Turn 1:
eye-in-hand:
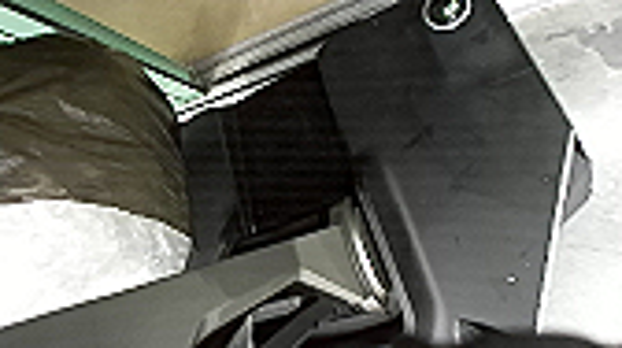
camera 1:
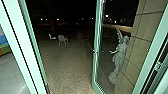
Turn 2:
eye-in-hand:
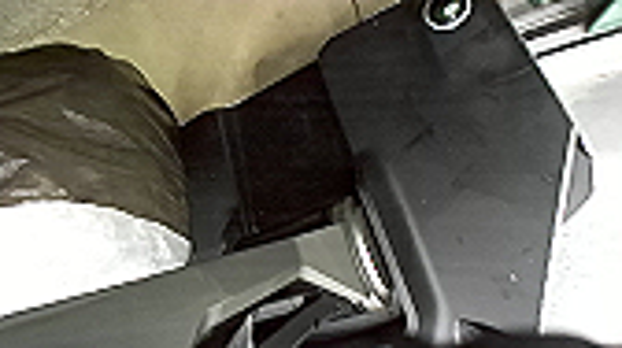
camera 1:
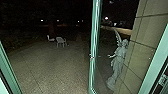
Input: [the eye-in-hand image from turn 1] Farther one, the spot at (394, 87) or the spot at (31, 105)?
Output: spot at (394, 87)
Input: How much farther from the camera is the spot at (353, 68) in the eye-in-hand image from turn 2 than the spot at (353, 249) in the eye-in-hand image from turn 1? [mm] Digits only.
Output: 130
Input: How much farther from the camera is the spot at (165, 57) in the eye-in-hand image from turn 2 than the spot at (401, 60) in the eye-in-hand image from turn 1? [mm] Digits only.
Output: 473
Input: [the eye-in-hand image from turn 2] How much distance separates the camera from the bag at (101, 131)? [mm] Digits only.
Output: 348
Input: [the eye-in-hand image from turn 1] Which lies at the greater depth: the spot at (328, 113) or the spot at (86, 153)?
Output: spot at (328, 113)
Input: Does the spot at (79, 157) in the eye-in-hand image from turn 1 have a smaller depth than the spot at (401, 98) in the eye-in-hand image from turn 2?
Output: yes
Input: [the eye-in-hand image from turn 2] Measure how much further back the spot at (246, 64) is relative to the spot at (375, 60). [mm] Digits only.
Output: 368
